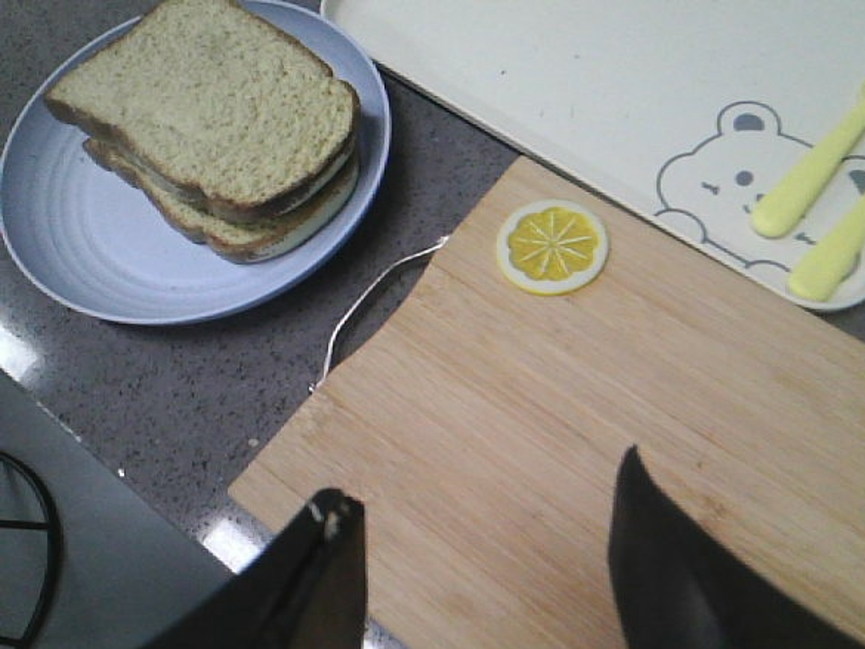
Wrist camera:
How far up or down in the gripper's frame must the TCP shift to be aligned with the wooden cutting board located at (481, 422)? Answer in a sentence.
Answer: The up/down move of the end effector in its own frame that lines it up with the wooden cutting board located at (481, 422) is 8.9 cm down.
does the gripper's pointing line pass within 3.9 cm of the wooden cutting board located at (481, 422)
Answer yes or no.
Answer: no
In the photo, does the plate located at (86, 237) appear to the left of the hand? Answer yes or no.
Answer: yes
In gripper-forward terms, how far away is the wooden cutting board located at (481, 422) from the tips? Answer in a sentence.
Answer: For the fingertips to be even with the wooden cutting board located at (481, 422), the arm must advance 21.3 cm.
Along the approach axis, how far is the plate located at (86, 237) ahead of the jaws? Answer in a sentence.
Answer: Counting only the direction the gripper points, the plate located at (86, 237) is ahead of the jaw tips by 32.1 cm.
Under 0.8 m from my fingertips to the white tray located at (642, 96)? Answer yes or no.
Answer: yes
